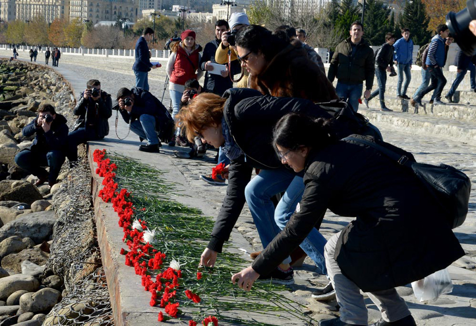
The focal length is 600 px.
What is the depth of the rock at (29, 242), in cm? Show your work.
Edge pixels: (24, 237), (32, 247)
True span ≈ 15.5 cm
Span in the image = √((32 − 24)² + (247 − 237)²) = 13 px
Distance from the camera = focal length × true span / span in the image = 600 × 15.5 / 13 = 715.4 cm
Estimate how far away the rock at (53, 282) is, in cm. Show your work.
Edge pixels: (43, 279), (63, 284)
True span ≈ 20.7 cm
Span in the image = √((63 − 43)² + (284 − 279)²) = 21 px
Distance from the camera = focal length × true span / span in the image = 600 × 20.7 / 21 = 591.4 cm
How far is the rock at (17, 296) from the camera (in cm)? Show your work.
Edge pixels: (6, 304), (28, 292)
True span ≈ 24.5 cm
Span in the image = √((28 − 6)² + (304 − 292)²) = 25 px
Distance from the camera = focal length × true span / span in the image = 600 × 24.5 / 25 = 588.0 cm
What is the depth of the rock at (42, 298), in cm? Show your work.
Edge pixels: (19, 303), (61, 297)
True span ≈ 38.2 cm
Span in the image = √((61 − 19)² + (303 − 297)²) = 42 px
Distance from the camera = focal length × true span / span in the image = 600 × 38.2 / 42 = 545.7 cm
